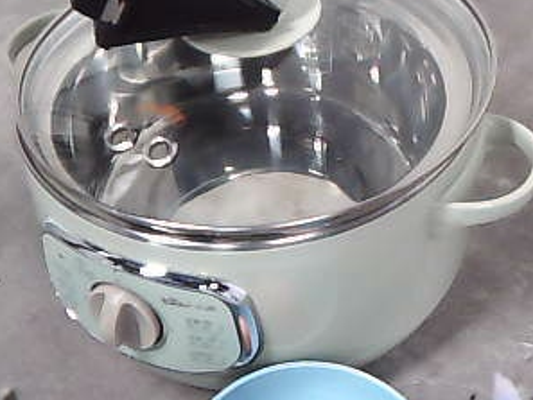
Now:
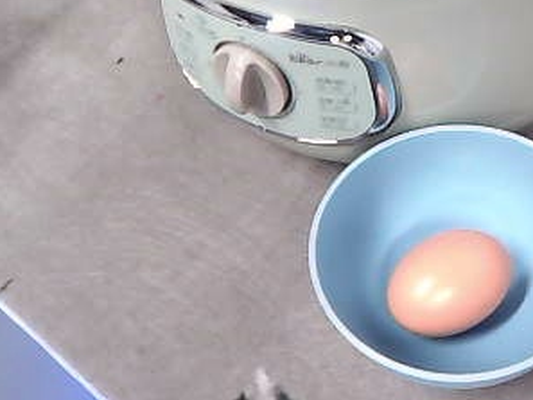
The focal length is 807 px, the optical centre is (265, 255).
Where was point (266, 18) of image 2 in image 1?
[140, 265]
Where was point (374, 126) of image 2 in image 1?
[239, 360]
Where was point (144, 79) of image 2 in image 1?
[20, 300]
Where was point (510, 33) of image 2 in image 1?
[355, 285]
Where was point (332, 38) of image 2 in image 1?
[201, 286]
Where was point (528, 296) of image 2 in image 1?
out of view
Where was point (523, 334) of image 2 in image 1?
out of view
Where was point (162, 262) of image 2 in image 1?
out of view
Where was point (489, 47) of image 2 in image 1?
[338, 297]
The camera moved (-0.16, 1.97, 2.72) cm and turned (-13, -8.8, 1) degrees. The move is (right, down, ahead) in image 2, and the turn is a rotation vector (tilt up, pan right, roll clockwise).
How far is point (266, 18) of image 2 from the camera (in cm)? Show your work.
In image 1: (140, 265)
Lens distortion: small
Corrected for the turn = (140, 265) rotated by (13, 8.8, -1) degrees = (263, 81)
Shift in y = 81 − 18 = 63 px
Pixels from centre = 81 − 255 = -174 px
Depth = (focal length × move down − pixels from centre × move ahead) ÷ shift = (807 × 1.97 − (-174) × 2.72) ÷ 63 = (1589.79 − (-473.28)) ÷ 63 = 2063.07 ÷ 63 = 32.7 cm
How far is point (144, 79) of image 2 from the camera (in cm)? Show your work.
In image 1: (20, 300)
Lens distortion: small
Corrected for the turn = (20, 300) rotated by (13, 8.8, -1) degrees = (148, 120)
Shift in y = 120 − 79 = 41 px
Pixels from centre = 120 − 255 = -135 px
Depth = (focal length × move down − pixels from centre × move ahead) ÷ shift = (807 × 1.97 − (-135) × 2.72) ÷ 41 = (1589.79 − (-367.2)) ÷ 41 = 1956.99 ÷ 41 = 47.7 cm
